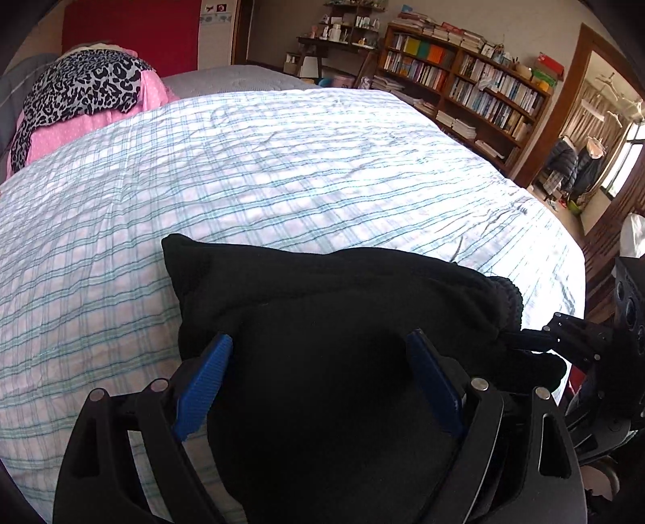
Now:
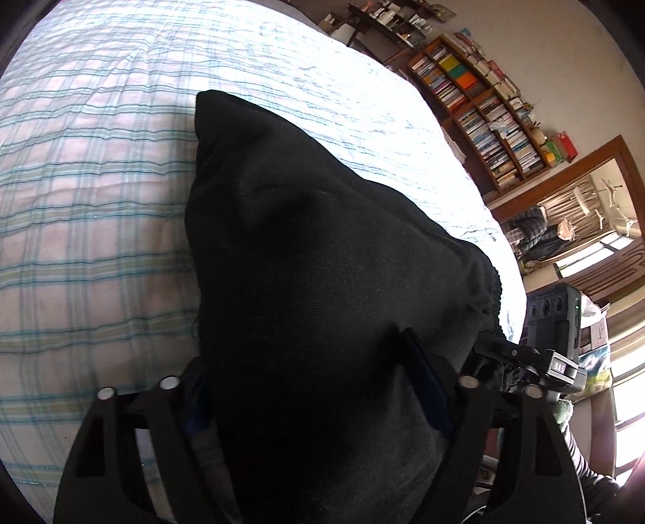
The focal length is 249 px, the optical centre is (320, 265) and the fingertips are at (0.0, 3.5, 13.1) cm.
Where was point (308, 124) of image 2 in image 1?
[277, 208]
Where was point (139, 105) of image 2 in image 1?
[128, 263]
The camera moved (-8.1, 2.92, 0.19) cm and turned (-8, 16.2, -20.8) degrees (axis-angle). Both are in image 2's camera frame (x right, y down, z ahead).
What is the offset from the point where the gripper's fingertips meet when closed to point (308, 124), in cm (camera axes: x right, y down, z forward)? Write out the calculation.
Match in image 1: (277, 208)
Lens distortion: large, but it has little effect on this depth
Corrected for the turn = (277, 208) rotated by (8, -16.2, 20.8) degrees = (230, 137)
Disparity in x = 230 - 308 = -78 px
Pixels from centre = 230 - 320 = -90 px
Depth = (focal length * move right - pixels from centre * move ahead) / disparity = (249 * (-8.1) - (-90) * 0.19) / (-78) = (-2016.9 - (-17.1)) / (-78) = -1999.8 / (-78) = 25.6 cm
Right of the camera ≈ -1.4 cm
Down from the camera ≈ -16.4 cm
From the fingertips = (right, down, depth) - fingertips = (-1.4, -16.4, 25.6) - (0.0, 3.5, 13.1) = (-1.4, -19.9, 12.5) cm
Between the fingers? no
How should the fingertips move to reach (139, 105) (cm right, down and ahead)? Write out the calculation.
Match in image 1: (128, 263)
Lens distortion: large, but it has little effect on this depth
Corrected for the turn = (128, 263) rotated by (8, -16.2, 20.8) degrees = (-3, 111)
Disparity in x = -3 - 139 = -142 px
Pixels from centre = -3 - 320 = -323 px
Depth = (focal length * move right - pixels from centre * move ahead) / disparity = (249 * (-8.1) - (-323) * 0.19) / (-142) = (-2016.9 - (-61.37)) / (-142) = -1955.53 / (-142) = 13.8 cm
Right of the camera ≈ -15.9 cm
Down from the camera ≈ -14.1 cm
From the fingertips = (right, down, depth) - fingertips = (-15.9, -14.1, 13.8) - (0.0, 3.5, 13.1) = (-15.9, -17.6, 0.7) cm
Between the fingers? no
